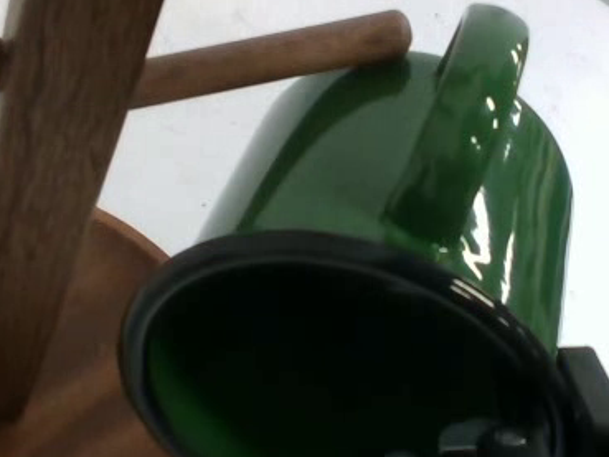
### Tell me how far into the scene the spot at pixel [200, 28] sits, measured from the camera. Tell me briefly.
The camera sees the spot at pixel [200, 28] at a depth of 445 mm.

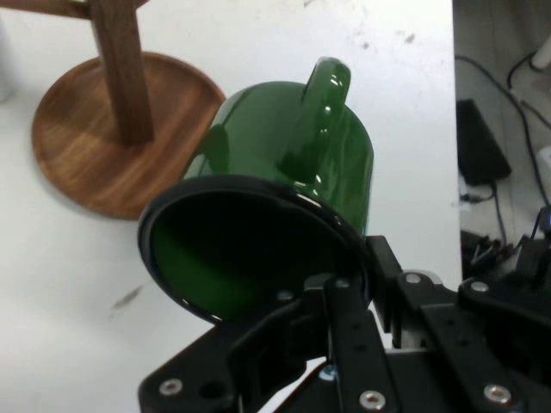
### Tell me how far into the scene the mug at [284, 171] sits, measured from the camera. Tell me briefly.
The camera sees the mug at [284, 171] at a depth of 169 mm.

